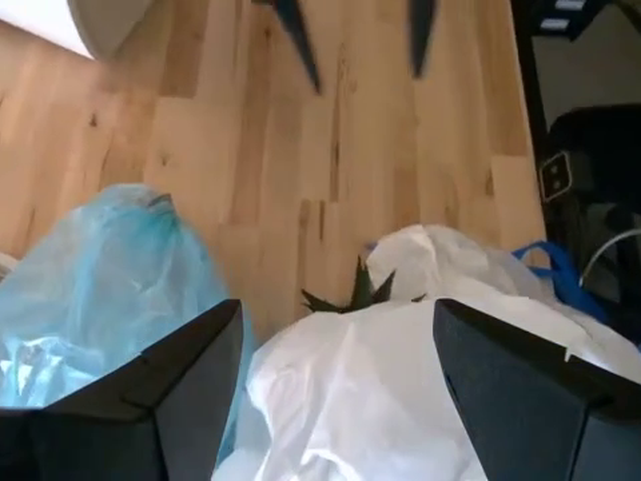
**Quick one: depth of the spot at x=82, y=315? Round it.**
Estimated at 10 inches.

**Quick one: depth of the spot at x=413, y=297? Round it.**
Estimated at 14 inches.

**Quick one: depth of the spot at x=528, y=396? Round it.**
Estimated at 3 inches.

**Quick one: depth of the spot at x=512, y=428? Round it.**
Estimated at 3 inches.

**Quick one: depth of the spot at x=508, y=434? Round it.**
Estimated at 3 inches.

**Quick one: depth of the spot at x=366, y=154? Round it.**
Estimated at 20 inches.

